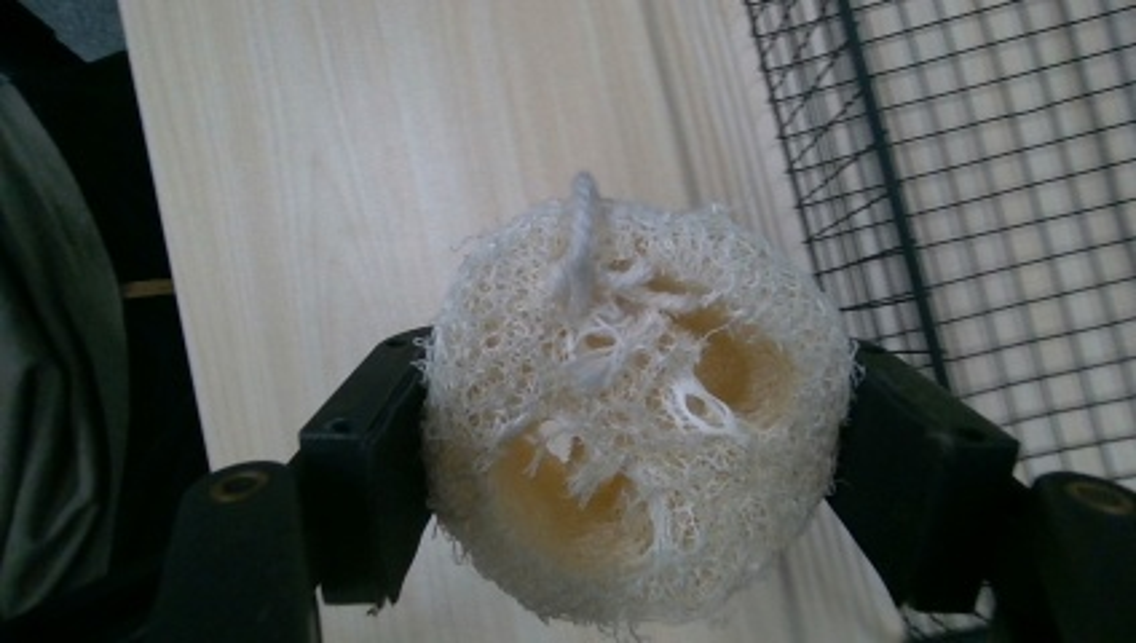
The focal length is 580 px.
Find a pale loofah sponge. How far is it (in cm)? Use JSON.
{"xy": [636, 368], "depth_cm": 6.5}
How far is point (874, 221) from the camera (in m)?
0.21
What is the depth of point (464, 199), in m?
0.23
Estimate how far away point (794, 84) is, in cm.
21.3
